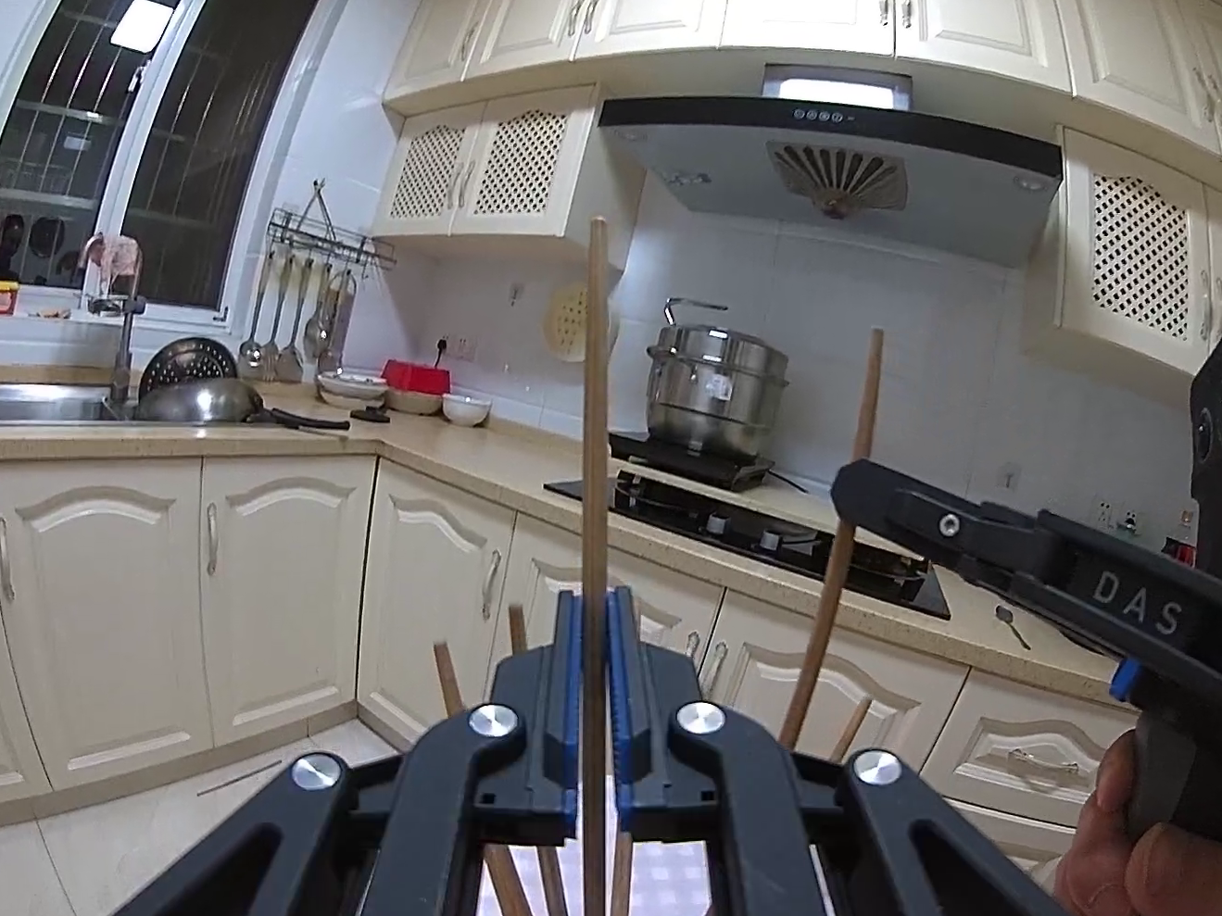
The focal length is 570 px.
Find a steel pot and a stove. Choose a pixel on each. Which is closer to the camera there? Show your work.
Steel pot: at (713, 390), depth ≈ 105.3 cm
Stove: at (894, 578), depth ≈ 92.2 cm
Depths: 92.2 < 105.3
Answer: stove
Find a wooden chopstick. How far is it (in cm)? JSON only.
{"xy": [554, 904], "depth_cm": 12.8}
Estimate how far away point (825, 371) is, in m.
1.284
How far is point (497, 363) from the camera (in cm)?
176.5
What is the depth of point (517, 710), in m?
0.085
